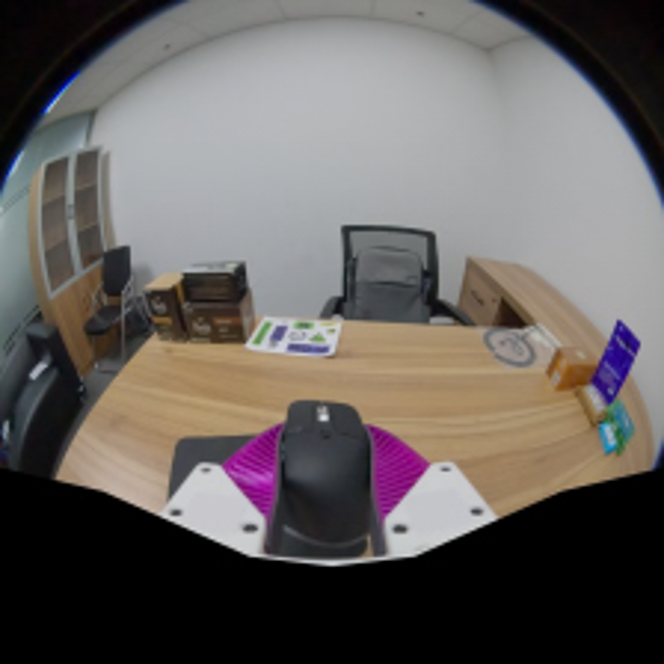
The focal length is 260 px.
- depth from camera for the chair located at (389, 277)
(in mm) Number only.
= 981
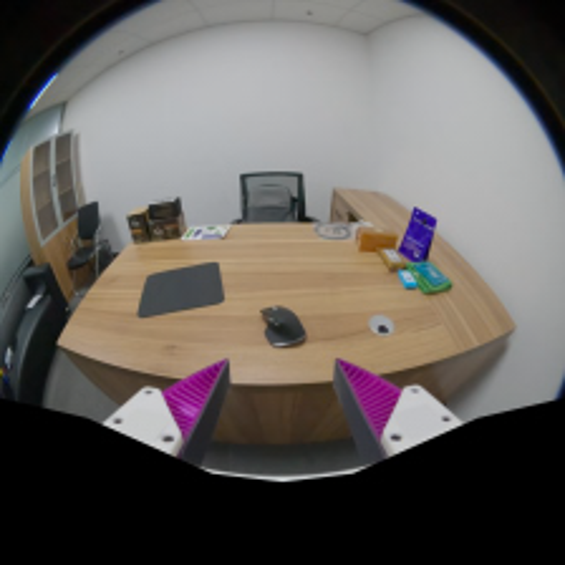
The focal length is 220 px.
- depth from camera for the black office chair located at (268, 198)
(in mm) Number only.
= 1291
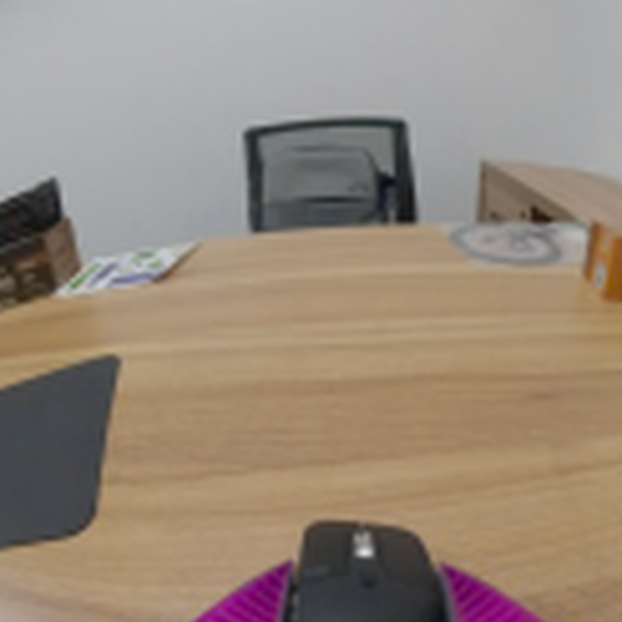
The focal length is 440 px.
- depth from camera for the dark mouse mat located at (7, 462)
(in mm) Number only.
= 276
